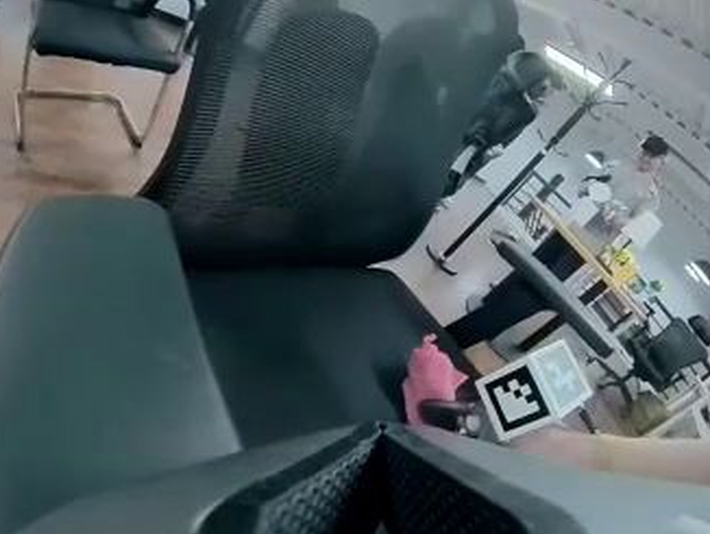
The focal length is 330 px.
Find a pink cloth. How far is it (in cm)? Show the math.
Location: (430, 382)
Edges: (406, 401), (449, 357)
Size in pixels = √((449 − 406)² + (401 − 357)²) = 62 px
Real size ≈ 8.1 cm
Distance from the camera = focal length × real size / size in pixels = 330 × 8.1 / 62 = 43.1 cm
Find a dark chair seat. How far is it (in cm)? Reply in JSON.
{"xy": [116, 44], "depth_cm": 74.0}
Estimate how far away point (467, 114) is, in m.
0.50
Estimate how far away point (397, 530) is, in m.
0.09
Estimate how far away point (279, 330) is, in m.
0.40
